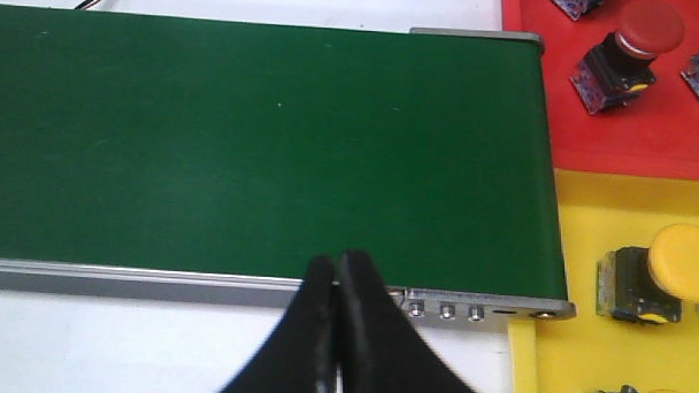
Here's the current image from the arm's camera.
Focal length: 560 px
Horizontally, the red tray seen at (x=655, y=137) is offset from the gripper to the right.
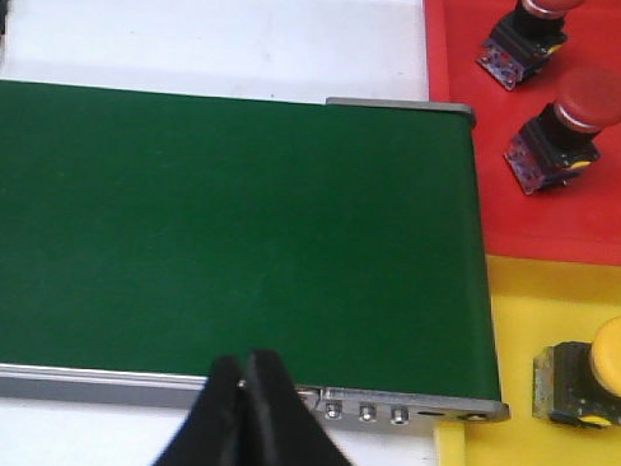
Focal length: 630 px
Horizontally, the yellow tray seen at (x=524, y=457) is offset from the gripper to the right.
